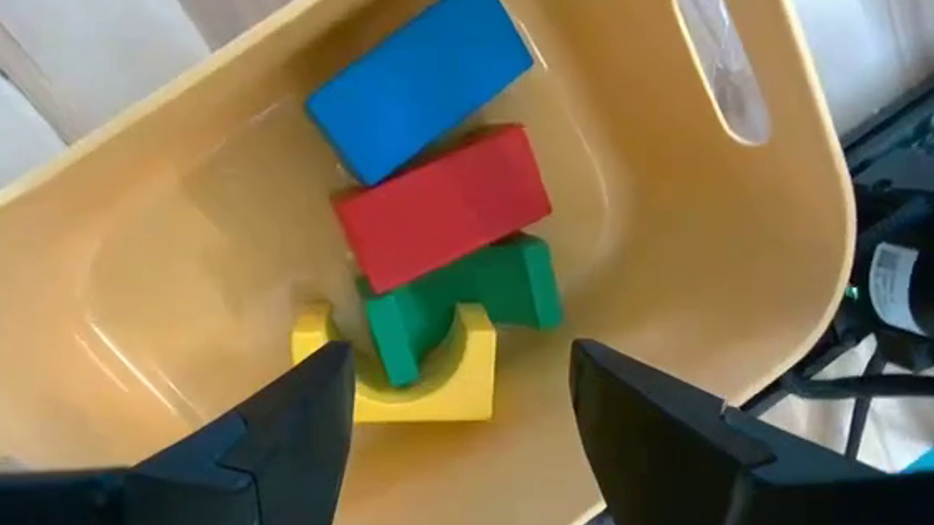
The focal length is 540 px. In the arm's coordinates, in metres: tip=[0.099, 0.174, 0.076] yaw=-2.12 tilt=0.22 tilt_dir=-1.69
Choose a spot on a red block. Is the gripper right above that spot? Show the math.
Red block: at (467, 198)
Where the gripper would land: (414, 280)
Error right in the image ≈ 0.016 m
Error up in the image ≈ 0.024 m
Image right, in the arm's axes = (cos(yaw), sin(yaw)) = (cos(-2.12), sin(-2.12)) = (-0.522, -0.853)
Image up, in the arm's axes = (-sin(yaw), cos(yaw)) = (0.853, -0.522)
Move = error right × image right + error up × image up = 0.016 × (-0.522, -0.853) + 0.024 × (0.853, -0.522) = (0.012, -0.026) m
Target = tip + move = (0.099, 0.174) + (0.012, -0.026) = (0.111, 0.148) m
Length of the move = √(0.012² + (-0.026)²) = 0.029 m
Lined up (within 0.02 m)? 0.029 ≥ 0.02, so no
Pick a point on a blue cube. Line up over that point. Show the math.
Blue cube: at (452, 57)
Where the gripper would land: (414, 280)
Error right in the image ≈ 0.006 m
Error up in the image ≈ 0.061 m
Image right, in the arm's axes = (cos(yaw), sin(yaw)) = (cos(-2.12), sin(-2.12)) = (-0.522, -0.853)
Image up, in the arm's axes = (-sin(yaw), cos(yaw)) = (0.853, -0.522)
Move = error right × image right + error up × image up = 0.006 × (-0.522, -0.853) + 0.061 × (0.853, -0.522) = (0.049, -0.037) m
Target = tip + move = (0.099, 0.174) + (0.049, -0.037) = (0.148, 0.137) m
Length of the move = √(0.049² + (-0.037)²) = 0.061 m
Lined up before moving (within 0.02 m)? 0.061 ≥ 0.02, so no
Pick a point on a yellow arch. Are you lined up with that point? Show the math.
Yellow arch: at (449, 397)
Where the gripper would land: (414, 280)
Error right in the image ≈ 0.009 m
Error up in the image ≈ -0.036 m
Image right, in the arm's axes = (cos(yaw), sin(yaw)) = (cos(-2.12), sin(-2.12)) = (-0.522, -0.853)
Image up, in the arm's axes = (-sin(yaw), cos(yaw)) = (0.853, -0.522)
Move = error right × image right + error up × image up = 0.009 × (-0.522, -0.853) + (-0.036) × (0.853, -0.522) = (-0.035, 0.011) m
Target = tip + move = (0.099, 0.174) + (-0.035, 0.011) = (0.064, 0.185) m
Length of the move = √((-0.035)² + 0.011²) = 0.037 m
Lined up (within 0.02 m)? 0.037 ≥ 0.02, so no
